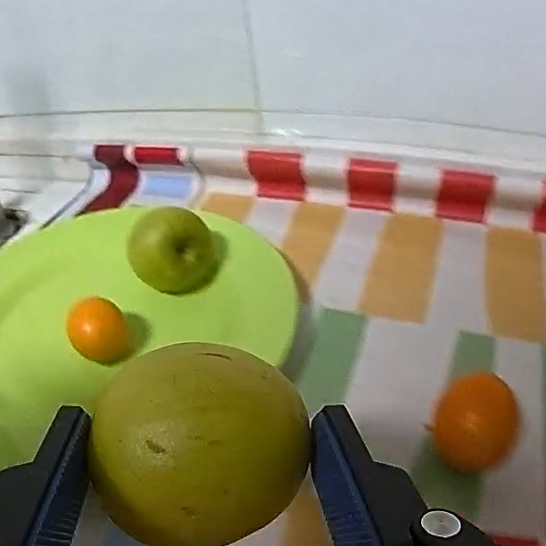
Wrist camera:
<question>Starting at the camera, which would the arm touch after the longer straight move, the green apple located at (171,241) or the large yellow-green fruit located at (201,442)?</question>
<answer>the green apple</answer>
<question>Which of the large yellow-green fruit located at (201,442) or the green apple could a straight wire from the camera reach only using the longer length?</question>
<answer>the green apple</answer>
